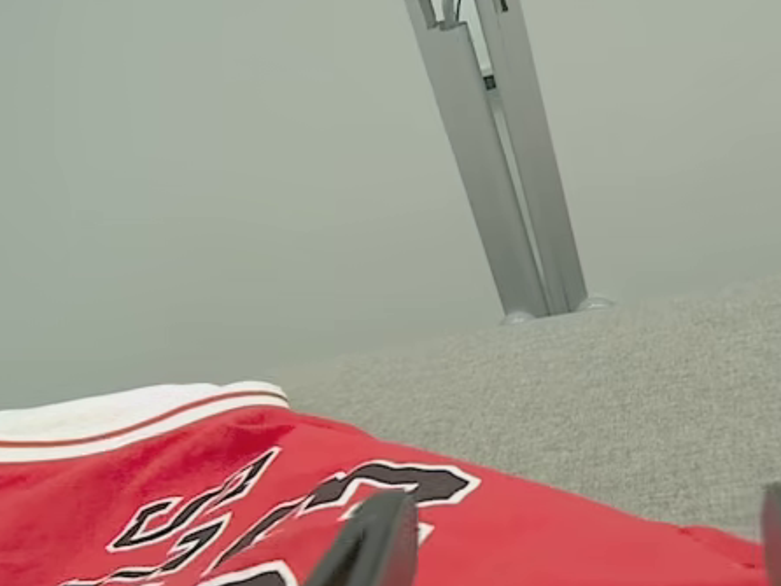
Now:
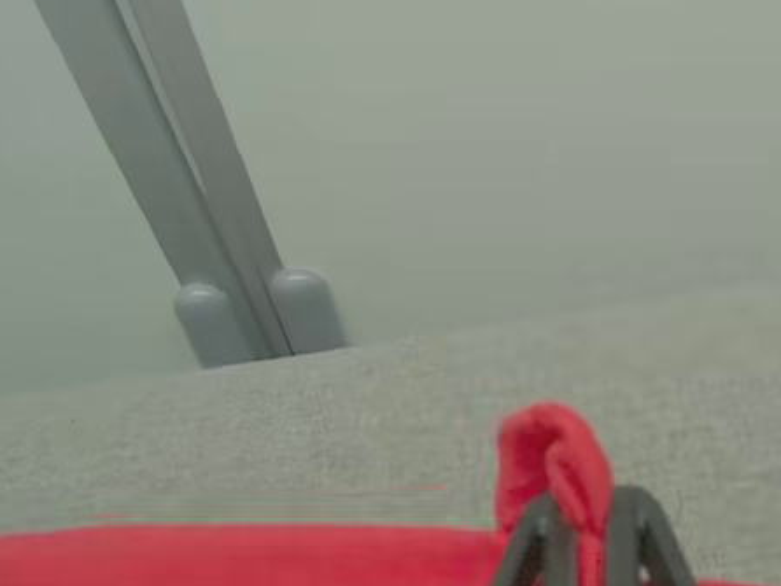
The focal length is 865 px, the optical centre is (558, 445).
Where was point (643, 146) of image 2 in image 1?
out of view
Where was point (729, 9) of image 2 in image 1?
out of view
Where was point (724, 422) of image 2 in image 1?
out of view
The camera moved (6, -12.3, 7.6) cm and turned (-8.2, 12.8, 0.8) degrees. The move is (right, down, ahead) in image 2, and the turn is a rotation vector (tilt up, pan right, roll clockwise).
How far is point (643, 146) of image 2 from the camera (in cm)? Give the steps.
In image 1: out of view, so can't triangulate
Estimated depth ~ 55.4 cm
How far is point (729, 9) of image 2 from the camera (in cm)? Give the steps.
In image 1: out of view, so can't triangulate
Estimated depth ~ 50.0 cm
